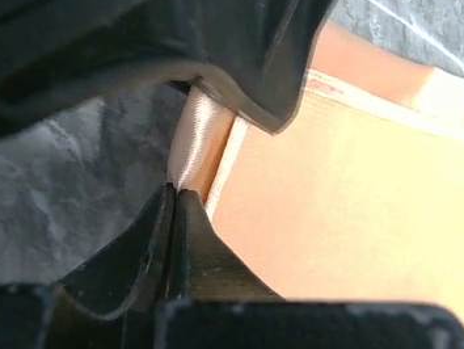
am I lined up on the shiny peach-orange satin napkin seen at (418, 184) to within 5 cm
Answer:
no
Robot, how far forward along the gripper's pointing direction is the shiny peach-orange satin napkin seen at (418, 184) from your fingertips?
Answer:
Something like 5.0 cm.
